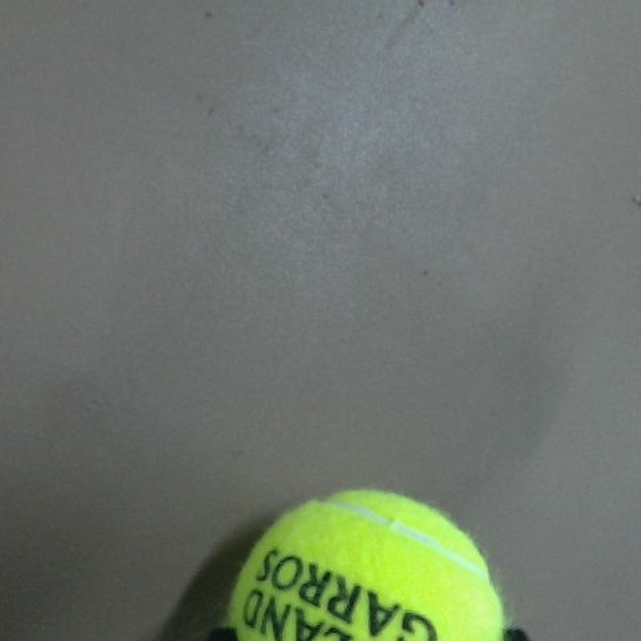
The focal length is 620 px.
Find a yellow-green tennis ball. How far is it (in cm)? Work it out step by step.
Pixel: (358, 567)
Edge pixels: (243, 567), (485, 567)
Apparent span = 485 - 243 = 242 px
Real span ≈ 5.7 cm
Distance = focal length × real span / apparent span = 620 × 5.7 / 242 = 14.6 cm
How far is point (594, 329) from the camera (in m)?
0.212
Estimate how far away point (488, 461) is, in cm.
19.9
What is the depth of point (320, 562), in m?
0.139
